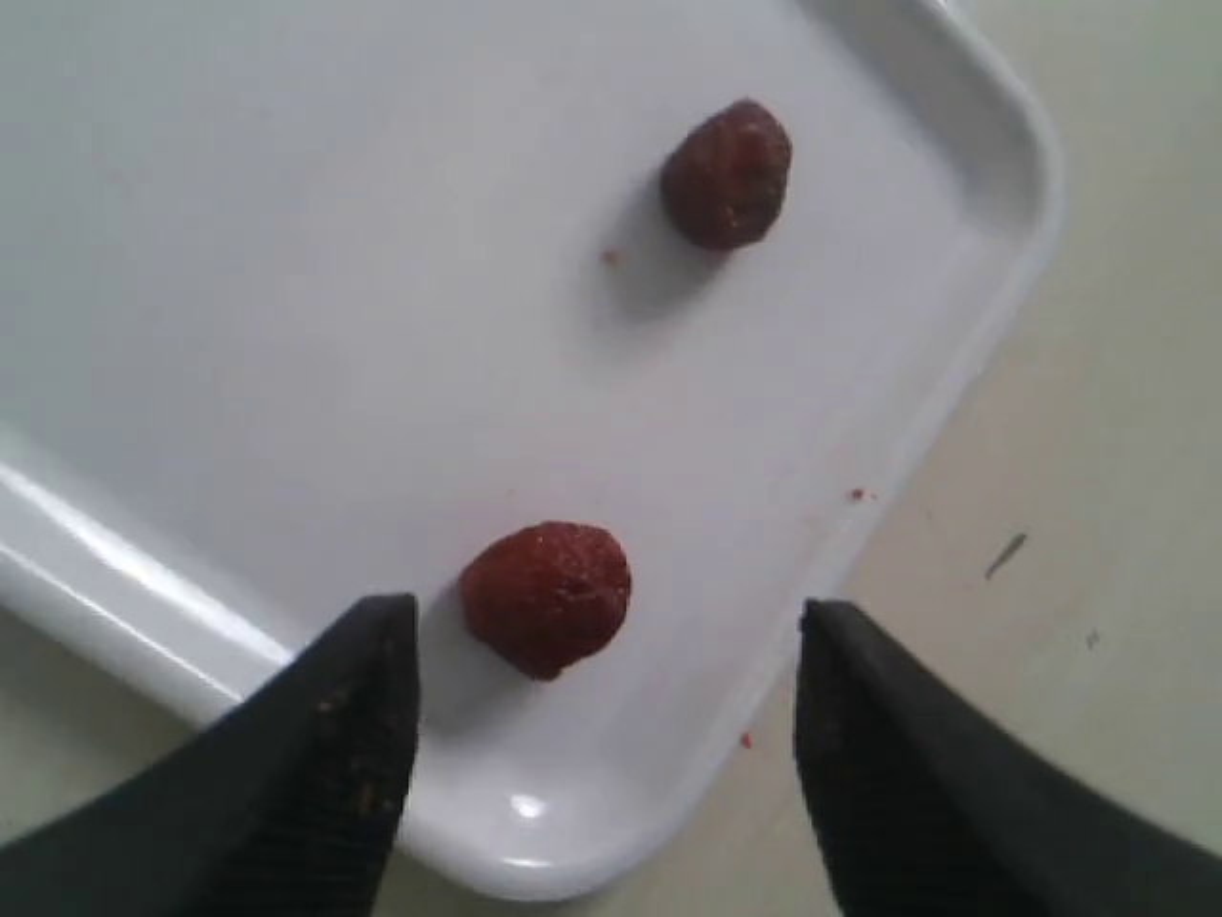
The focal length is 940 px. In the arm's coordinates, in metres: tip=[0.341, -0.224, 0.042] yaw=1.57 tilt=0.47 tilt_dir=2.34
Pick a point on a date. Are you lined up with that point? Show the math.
Date: pixel (545, 598)
Where the gripper would land: (543, 603)
Error right in the picture ≈ 0.000 m
Error up in the picture ≈ 0.001 m
Picture right, in the arm's axes = (cos(yaw), sin(yaw)) = (cos(1.57), sin(1.57)) = (0.001, 1.000)
Picture up, in the arm's axes = (-sin(yaw), cos(yaw)) = (-1.000, 0.001)
Move = error right × picture right + error up × picture up = 0.000 × (0.001, 1.000) + 0.001 × (-1.000, 0.001) = (-0.001, 0.000) m
Goal = tip + move = (0.341, -0.224) + (-0.001, 0.000) = (0.340, -0.224) m
Distance to move = √((-0.001)² + 0.000²) = 0.001 m
Lined up (within 0.02 m)? 0.001 < 0.02, so yes
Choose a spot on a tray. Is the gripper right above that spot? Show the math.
Tray: pixel (115, 575)
Where the gripper would land: (543, 603)
Error right in the picture ≈ -0.064 m
Error up in the picture ≈ 0.006 m
Picture right, in the arm's axes = (cos(yaw), sin(yaw)) = (cos(1.57), sin(1.57)) = (0.001, 1.000)
Picture up, in the arm's axes = (-sin(yaw), cos(yaw)) = (-1.000, 0.001)
Move = error right × picture right + error up × picture up = -0.064 × (0.001, 1.000) + 0.006 × (-1.000, 0.001) = (-0.006, -0.064) m
Goal = tip + move = (0.341, -0.224) + (-0.006, -0.064) = (0.335, -0.288) m
Distance to move = √((-0.006)² + (-0.064)²) = 0.064 m
Lined up (within 0.02 m)? 0.064 ≥ 0.02, so no
